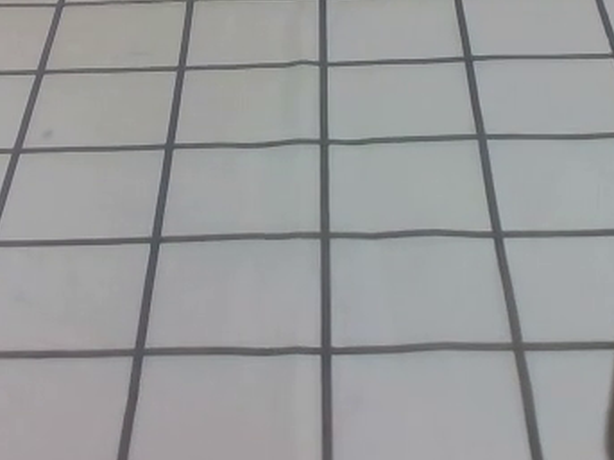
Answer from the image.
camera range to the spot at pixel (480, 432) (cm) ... 25.7
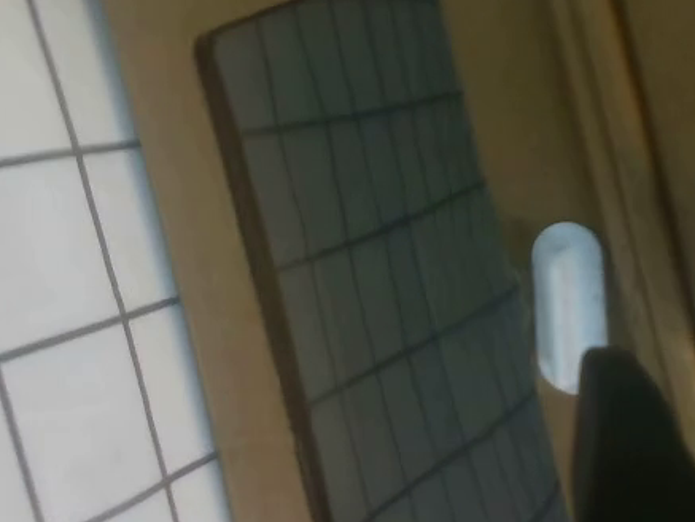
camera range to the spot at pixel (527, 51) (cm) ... 20.4
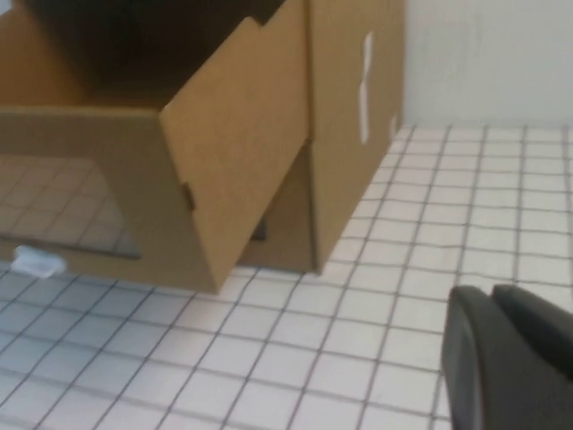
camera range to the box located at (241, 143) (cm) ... 33.0
